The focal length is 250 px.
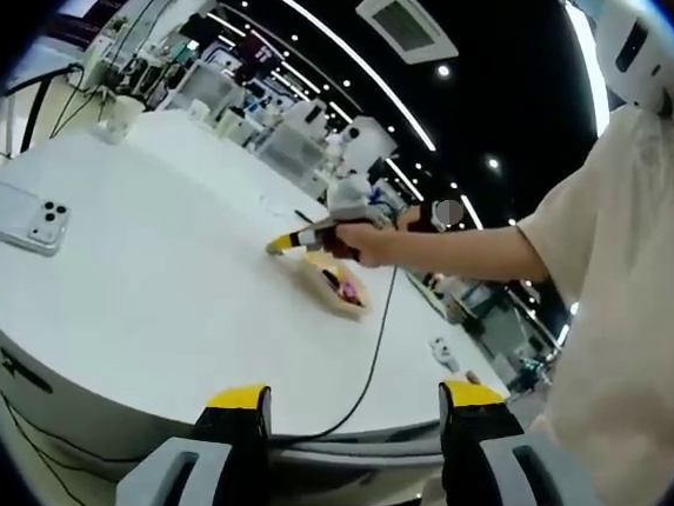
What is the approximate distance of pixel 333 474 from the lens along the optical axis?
0.158m

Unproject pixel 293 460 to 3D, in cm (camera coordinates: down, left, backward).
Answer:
(20.4, 4.7, -18.1)

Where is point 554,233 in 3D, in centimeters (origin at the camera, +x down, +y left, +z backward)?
(-3.3, -29.9, -24.6)

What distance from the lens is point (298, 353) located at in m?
0.310

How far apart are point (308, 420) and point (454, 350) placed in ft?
3.237

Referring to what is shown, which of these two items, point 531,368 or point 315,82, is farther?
point 315,82

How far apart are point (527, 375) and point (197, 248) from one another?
5.649 metres

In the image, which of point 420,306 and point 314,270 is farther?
point 420,306

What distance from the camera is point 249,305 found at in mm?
317

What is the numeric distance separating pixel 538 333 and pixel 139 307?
237.46 inches

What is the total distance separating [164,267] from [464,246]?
15.69 inches

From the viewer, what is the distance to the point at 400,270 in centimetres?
167.4

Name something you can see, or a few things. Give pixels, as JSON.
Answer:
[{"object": "phone", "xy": [22, 217]}, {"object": "container", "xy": [353, 301]}]

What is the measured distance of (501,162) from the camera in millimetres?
3087

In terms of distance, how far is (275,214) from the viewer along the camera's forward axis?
0.677 m

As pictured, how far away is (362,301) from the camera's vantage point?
23.08 inches

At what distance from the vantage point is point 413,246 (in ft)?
1.198

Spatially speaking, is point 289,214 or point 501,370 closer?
point 289,214
